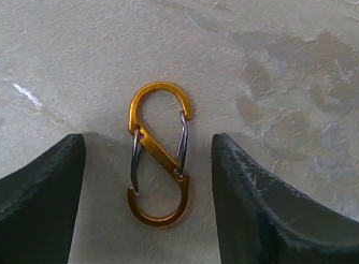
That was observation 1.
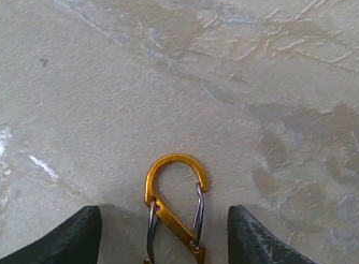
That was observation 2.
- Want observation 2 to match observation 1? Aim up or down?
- Down.
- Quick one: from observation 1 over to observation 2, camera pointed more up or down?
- Up.
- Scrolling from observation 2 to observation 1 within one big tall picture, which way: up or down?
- Down.
